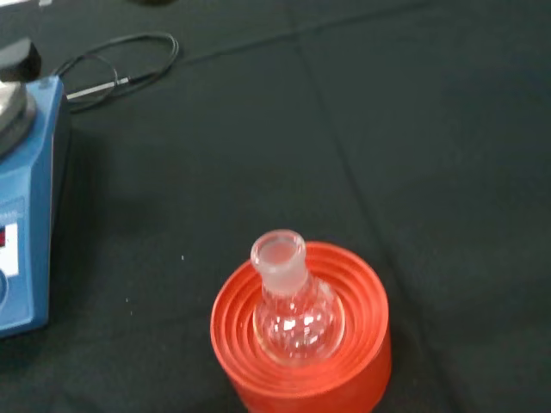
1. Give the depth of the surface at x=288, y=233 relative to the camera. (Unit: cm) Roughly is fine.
Around 26 centimetres.
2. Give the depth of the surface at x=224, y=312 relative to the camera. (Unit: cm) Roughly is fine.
Around 29 centimetres.
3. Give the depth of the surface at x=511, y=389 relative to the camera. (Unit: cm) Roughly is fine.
Around 28 centimetres.
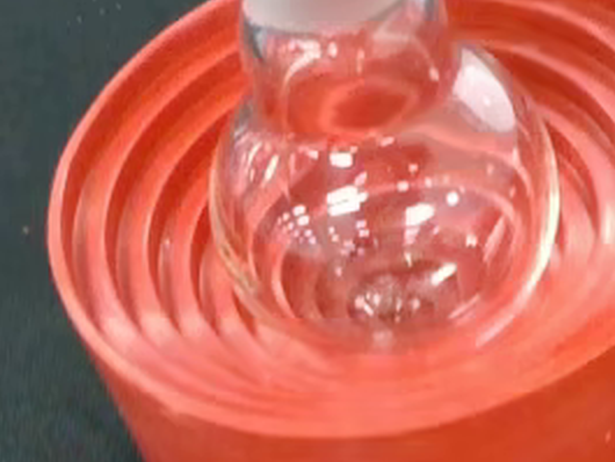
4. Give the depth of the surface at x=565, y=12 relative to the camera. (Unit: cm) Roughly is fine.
Around 22 centimetres.
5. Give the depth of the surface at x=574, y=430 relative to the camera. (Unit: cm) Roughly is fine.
Around 17 centimetres.
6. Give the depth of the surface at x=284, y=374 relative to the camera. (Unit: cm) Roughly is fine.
Around 19 centimetres.
